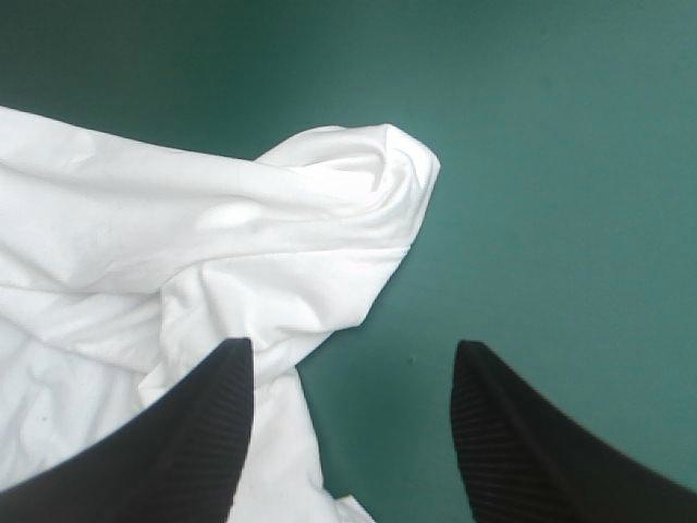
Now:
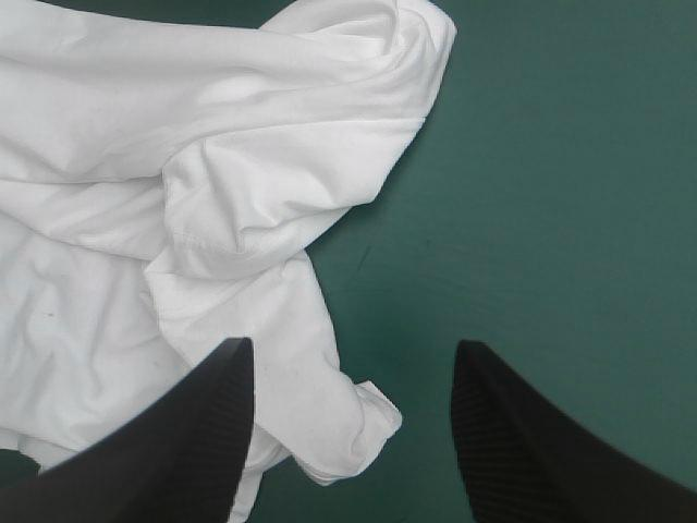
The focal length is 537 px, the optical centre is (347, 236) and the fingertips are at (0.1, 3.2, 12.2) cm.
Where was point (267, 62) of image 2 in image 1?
[265, 193]
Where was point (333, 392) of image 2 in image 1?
[316, 514]
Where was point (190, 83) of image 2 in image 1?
[190, 206]
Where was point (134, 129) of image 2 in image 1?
[136, 247]
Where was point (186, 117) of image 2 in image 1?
[187, 242]
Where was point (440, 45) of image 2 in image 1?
[424, 182]
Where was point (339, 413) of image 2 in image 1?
out of view
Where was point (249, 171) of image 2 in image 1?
[244, 295]
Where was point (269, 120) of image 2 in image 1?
[264, 248]
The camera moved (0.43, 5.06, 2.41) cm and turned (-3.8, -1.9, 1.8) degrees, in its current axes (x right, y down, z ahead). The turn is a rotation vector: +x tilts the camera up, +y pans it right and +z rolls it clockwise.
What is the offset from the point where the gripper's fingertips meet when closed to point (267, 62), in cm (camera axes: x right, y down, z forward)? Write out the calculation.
Match in image 1: (265, 193)
Lens distortion: small
Without the rotation = (265, 193) rotated by (3.8, 1.9, -1.8) degrees = (281, 160)
Shift in y = 160 - 62 = 98 px
Pixels from centre = 160 - 236 = -76 px
Depth = (focal length * move down - pixels from centre * move ahead) / shift = (537 * 5.06 - (-76) * 2.41) / 98 = (2717.22 - (-183.16)) / 98 = 2900.38 / 98 = 29.6 cm
Right of the camera = (x - centre x) * depth / focal length = (267 - 347) * 29.6 / 537 = -4.4 cm
Down from the camera = (y - centre y) * depth / focal length = (62 - 236) * 29.6 / 537 = -9.6 cm
Offset = (right, down, depth) - fingertips = (-4.4, -9.6, 29.6) - (0.1, 3.2, 12.2) = (-4.5, -12.8, 17.4) cm
Would closing now pinch that exact spot? no
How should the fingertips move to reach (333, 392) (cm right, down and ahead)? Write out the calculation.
Match in image 1: (316, 514)
Lens distortion: small
Without the rotation = (316, 514) rotated by (3.8, 1.9, -1.8) degrees = (342, 471)
Shift in y = 471 - 392 = 79 px
Pixels from centre = 471 - 236 = 235 px
Depth = (focal length * move down - pixels from centre * move ahead) / shift = (537 * 5.06 - 235 * 2.41) / 79 = (2717.22 - 566.35) / 79 = 2150.87 / 79 = 27.2 cm
Right of the camera = (x - centre x) * depth / focal length = (333 - 347) * 27.2 / 537 = -0.7 cm
Down from the camera = (y - centre y) * depth / focal length = (392 - 236) * 27.2 / 537 = 7.9 cm
Offset = (right, down, depth) - fingertips = (-0.7, 7.9, 27.2) - (0.1, 3.2, 12.2) = (-0.8, 4.7, 15.0) cm
Would closing now pinch that exact spot? no
